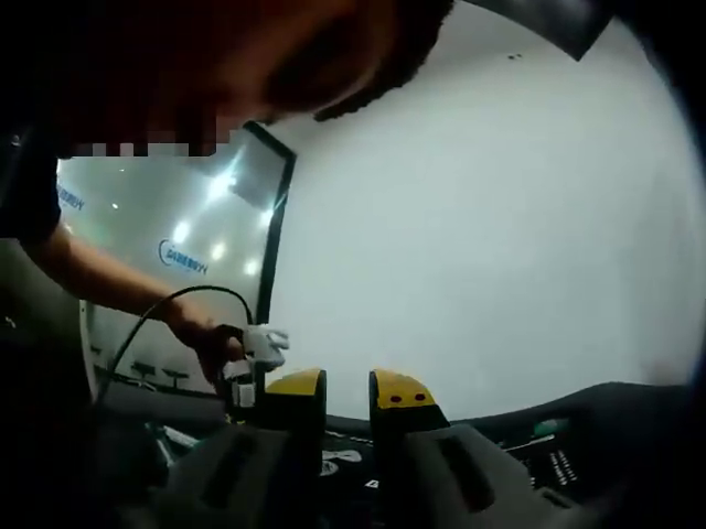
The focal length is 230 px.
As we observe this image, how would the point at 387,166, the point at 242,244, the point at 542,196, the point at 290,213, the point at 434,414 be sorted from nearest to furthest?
the point at 434,414
the point at 542,196
the point at 387,166
the point at 242,244
the point at 290,213

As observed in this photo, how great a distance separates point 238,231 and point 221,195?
215 mm

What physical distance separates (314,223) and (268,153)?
2.357 feet

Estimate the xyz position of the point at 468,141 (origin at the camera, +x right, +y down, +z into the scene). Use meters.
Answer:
(0.448, -0.467, 0.724)

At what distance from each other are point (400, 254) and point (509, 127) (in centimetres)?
67.4

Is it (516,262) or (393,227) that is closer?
(516,262)

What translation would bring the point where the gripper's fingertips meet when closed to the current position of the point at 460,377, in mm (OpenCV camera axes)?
(274, 243, 381)

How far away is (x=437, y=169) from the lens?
0.773 meters

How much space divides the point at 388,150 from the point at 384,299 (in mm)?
671

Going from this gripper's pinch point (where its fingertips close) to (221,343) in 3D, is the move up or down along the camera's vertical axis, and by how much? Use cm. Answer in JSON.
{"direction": "down", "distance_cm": 5.6}

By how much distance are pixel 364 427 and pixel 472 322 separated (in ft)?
1.234

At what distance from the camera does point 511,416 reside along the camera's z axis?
0.326 m

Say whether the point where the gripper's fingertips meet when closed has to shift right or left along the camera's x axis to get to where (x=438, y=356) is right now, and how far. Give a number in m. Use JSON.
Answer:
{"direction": "right", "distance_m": 0.224}

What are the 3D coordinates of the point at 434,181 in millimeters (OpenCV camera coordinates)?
(296, -295, 764)

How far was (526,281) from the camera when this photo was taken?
485 millimetres

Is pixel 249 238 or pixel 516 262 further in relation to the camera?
pixel 249 238

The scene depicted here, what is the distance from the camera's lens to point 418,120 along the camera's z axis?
0.917 metres

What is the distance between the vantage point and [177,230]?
0.777m

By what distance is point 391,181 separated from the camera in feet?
2.909

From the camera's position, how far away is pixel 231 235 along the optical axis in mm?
1017

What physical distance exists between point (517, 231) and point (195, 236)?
3.923 ft

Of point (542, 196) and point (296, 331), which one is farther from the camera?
point (296, 331)

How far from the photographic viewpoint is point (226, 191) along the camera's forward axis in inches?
41.05

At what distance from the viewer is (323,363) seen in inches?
30.54

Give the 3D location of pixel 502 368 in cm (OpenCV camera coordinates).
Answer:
(37.9, 26.5, 45.1)

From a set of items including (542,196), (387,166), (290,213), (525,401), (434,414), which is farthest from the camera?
(290,213)

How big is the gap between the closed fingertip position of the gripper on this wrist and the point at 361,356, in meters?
0.625
